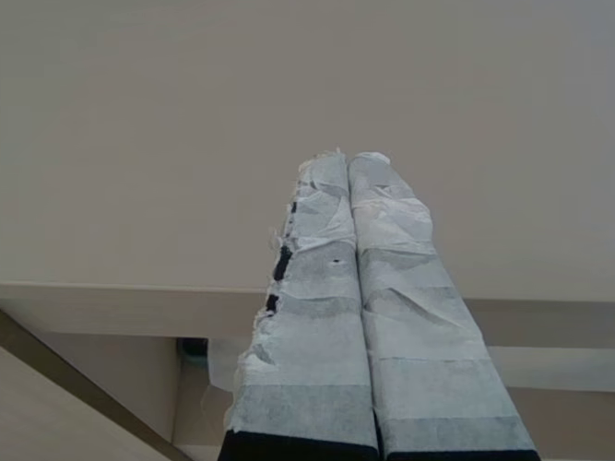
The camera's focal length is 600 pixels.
Question: Estimate depth: point <589, 150>.
Answer: 10.5 in.

Question: the depth at point <563, 294>?
Answer: 9.2 in.

Question: Any idea how far point <329, 112> is from point <595, 76>?
Answer: 5.2 in.

Question: How far is point <589, 150> located from point <238, 140>?
Answer: 6.2 in.

Question: Tell me the distance between point <403, 91> and point <479, 99>.
Answer: 1.4 in.

Question: Depth reading at point <238, 140>?
Answer: 10.6 in.

